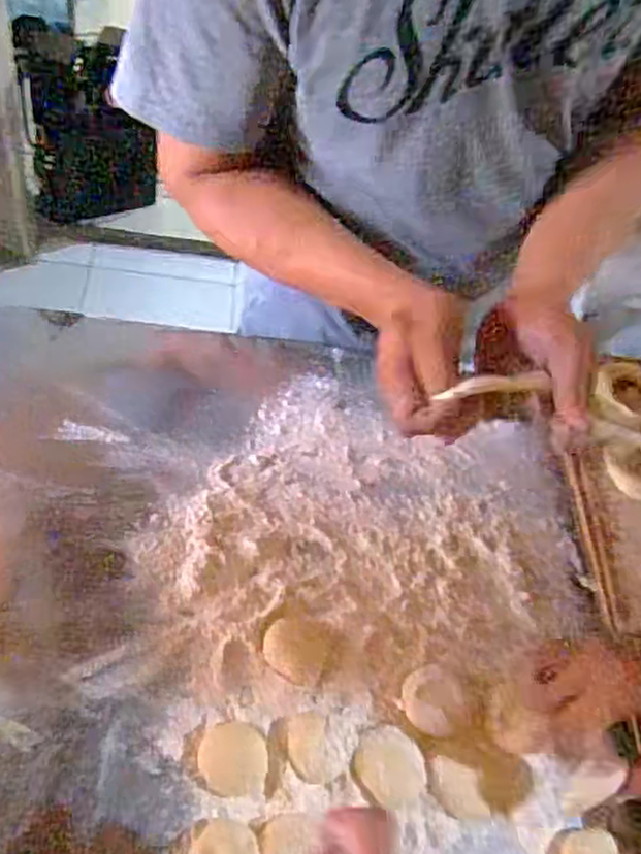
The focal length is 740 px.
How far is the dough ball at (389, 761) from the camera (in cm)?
49.3
